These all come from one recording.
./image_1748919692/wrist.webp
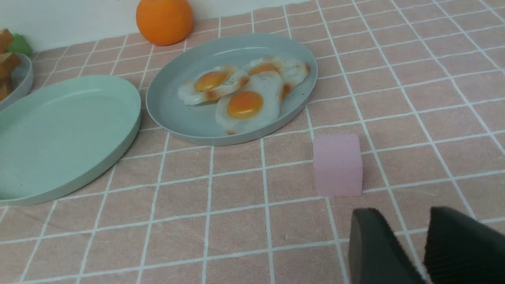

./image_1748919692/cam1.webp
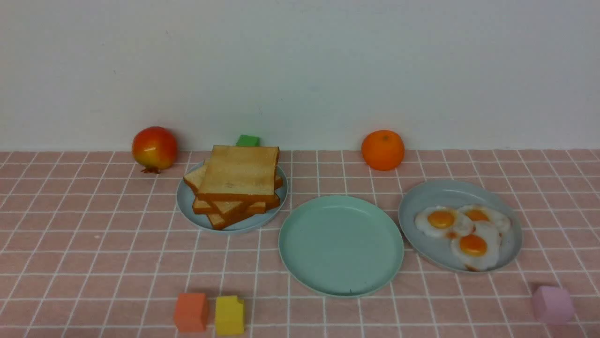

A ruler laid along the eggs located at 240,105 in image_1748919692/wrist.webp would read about 9.2 cm.
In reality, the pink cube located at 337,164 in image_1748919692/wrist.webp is 4.0 cm wide.
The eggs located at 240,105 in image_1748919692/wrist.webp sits 41.2 cm from the camera.
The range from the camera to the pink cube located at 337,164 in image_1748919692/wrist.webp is 30.2 cm.
